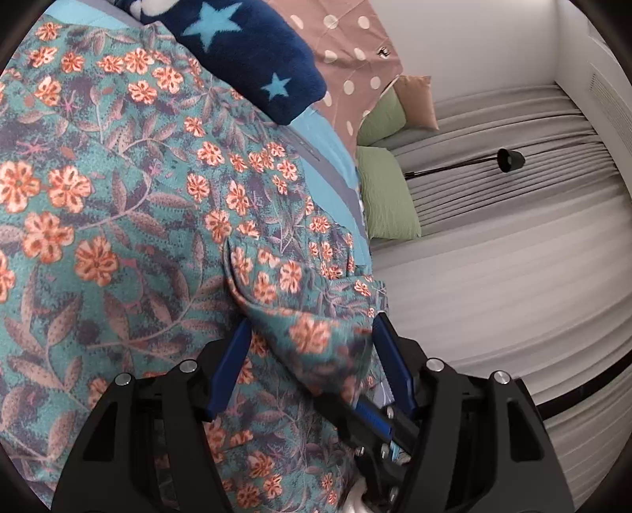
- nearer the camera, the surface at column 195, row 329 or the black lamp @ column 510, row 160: surface at column 195, row 329
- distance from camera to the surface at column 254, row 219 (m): 0.155
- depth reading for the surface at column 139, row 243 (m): 0.080
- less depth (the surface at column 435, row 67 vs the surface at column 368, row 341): surface at column 368, row 341
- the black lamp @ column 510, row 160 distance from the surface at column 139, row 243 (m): 1.383
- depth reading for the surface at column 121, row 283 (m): 0.070
